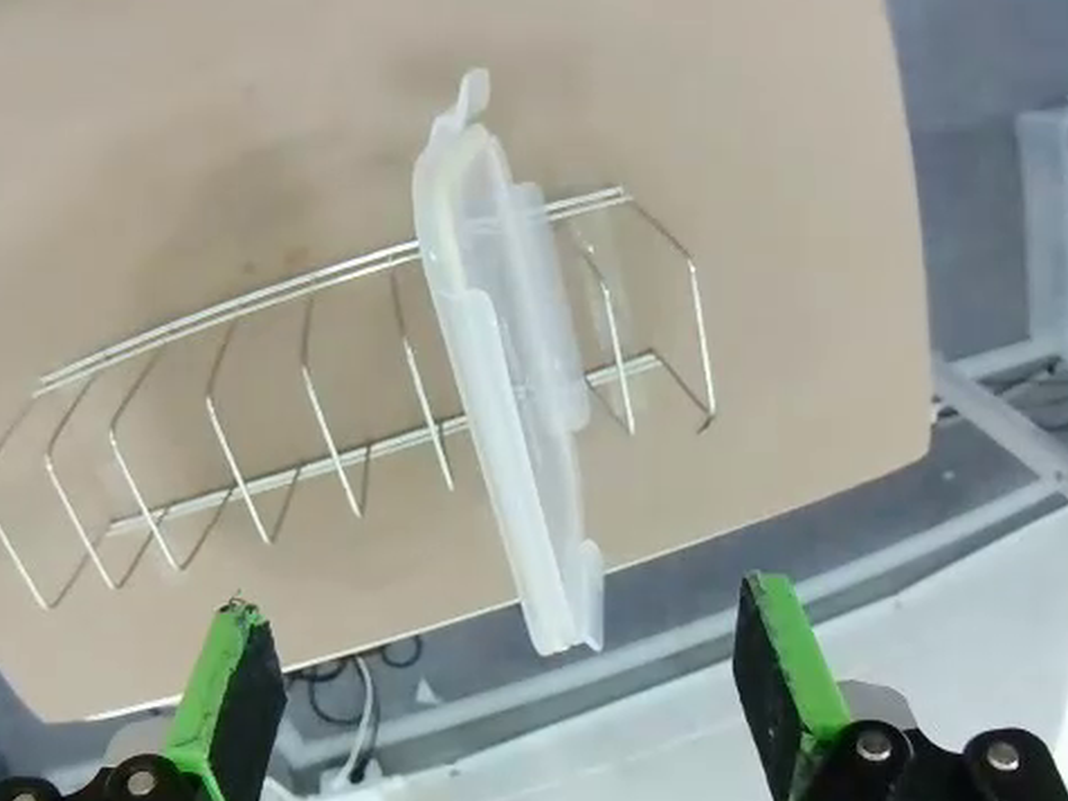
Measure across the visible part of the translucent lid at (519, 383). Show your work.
True size: about 17.8 cm
Edge pixels: (454, 107), (580, 641)
Apparent size = sqrt((580 - 454)^2 + (641 - 107)^2) = 549 px
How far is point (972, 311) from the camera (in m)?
1.45
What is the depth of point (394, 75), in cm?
33.2
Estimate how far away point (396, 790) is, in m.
1.54
